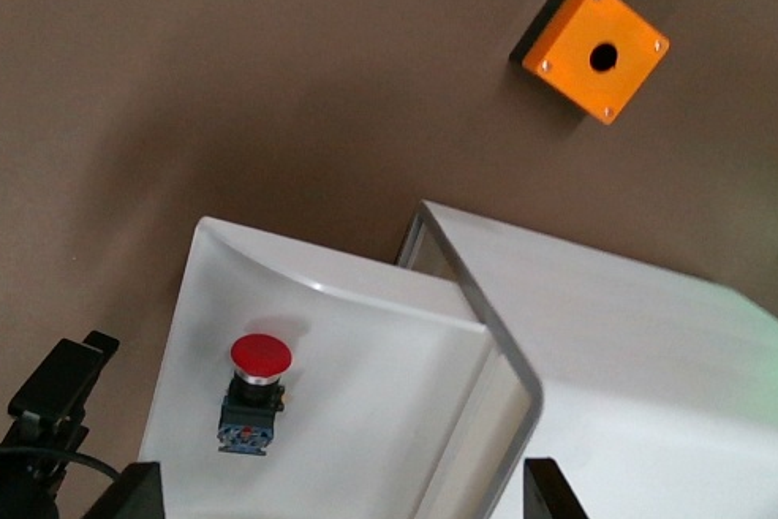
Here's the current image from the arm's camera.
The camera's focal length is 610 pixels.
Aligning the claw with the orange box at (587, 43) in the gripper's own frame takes 161 millimetres right and 175 millimetres up.
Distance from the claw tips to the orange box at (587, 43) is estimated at 383 millimetres.
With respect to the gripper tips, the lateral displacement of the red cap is 68 millimetres left.
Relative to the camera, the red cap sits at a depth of 400 millimetres.
